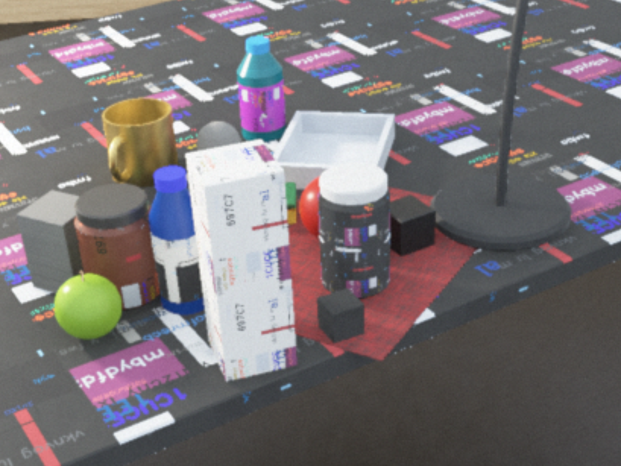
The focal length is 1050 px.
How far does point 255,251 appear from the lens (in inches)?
35.14

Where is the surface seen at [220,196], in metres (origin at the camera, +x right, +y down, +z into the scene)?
(-0.073, -0.030, 0.857)

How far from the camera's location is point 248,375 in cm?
95.3

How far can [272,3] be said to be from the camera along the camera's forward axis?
74.25 inches

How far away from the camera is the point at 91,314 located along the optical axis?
3.232 feet

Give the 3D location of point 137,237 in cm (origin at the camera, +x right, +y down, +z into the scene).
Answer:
(-17.0, 0.4, 102.3)

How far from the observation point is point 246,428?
1.936 meters

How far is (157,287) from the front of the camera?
3.503 ft

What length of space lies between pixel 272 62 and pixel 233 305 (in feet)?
1.725

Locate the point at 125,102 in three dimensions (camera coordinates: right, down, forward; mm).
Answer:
(-233, -164, 1324)

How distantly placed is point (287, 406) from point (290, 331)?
1.073m

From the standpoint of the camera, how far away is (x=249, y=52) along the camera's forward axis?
1349mm

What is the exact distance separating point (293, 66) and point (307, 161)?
340 millimetres

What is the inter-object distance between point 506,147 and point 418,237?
13.5 cm

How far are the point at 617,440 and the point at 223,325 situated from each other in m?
1.171

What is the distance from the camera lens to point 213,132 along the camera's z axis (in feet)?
4.269

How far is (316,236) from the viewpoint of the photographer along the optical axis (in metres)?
1.139
